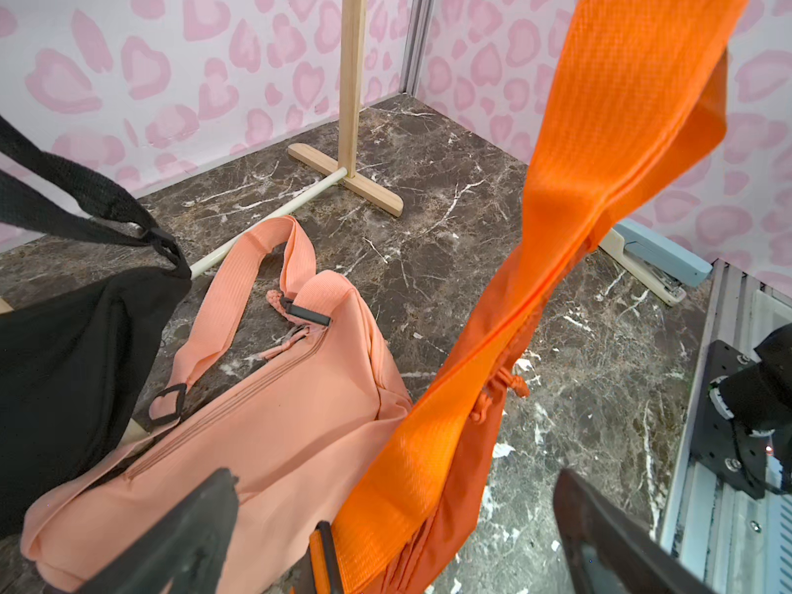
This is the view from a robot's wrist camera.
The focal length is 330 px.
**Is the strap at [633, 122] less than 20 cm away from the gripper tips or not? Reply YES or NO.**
YES

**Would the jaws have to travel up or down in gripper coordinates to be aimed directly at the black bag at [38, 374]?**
down

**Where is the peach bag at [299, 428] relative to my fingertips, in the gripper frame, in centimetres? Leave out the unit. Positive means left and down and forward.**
8.5, 15.1, 15.9

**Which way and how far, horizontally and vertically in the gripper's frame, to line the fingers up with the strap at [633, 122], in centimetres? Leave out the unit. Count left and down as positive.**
-7.0, -8.7

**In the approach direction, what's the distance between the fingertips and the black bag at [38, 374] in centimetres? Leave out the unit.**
11.7

